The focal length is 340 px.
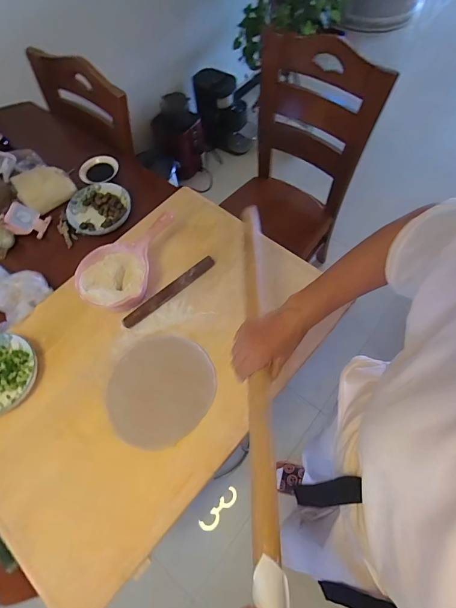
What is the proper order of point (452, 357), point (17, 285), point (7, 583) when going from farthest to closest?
point (17, 285) > point (7, 583) > point (452, 357)

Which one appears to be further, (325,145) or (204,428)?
(325,145)

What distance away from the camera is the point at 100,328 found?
2.490 feet

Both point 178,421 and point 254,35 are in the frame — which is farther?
point 254,35

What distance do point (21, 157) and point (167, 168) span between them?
906 mm

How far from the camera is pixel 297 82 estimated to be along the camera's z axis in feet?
3.78

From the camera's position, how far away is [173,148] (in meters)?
1.74

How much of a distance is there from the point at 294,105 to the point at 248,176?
82.7 centimetres

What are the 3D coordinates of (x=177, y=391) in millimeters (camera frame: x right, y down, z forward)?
(-102, 176, 679)

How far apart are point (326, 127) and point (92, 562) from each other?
1.41 meters

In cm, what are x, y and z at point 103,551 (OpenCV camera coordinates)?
(-21.1, 41.8, 57.2)

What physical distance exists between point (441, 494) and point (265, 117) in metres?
1.34

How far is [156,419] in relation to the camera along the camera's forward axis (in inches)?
25.66

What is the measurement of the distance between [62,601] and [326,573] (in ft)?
1.46

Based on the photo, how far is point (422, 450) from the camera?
0.26 m

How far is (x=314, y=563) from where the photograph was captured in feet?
2.12

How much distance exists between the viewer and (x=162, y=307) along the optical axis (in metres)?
0.77

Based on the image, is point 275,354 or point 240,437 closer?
point 275,354

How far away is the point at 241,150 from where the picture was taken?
6.929 feet

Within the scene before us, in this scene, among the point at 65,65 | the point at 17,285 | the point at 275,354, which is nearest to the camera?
the point at 275,354

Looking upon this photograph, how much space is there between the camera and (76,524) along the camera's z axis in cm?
59.6

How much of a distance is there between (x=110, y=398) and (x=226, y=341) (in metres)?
0.26

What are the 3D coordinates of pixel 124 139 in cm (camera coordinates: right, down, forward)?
(-33.4, -53.1, 109.6)
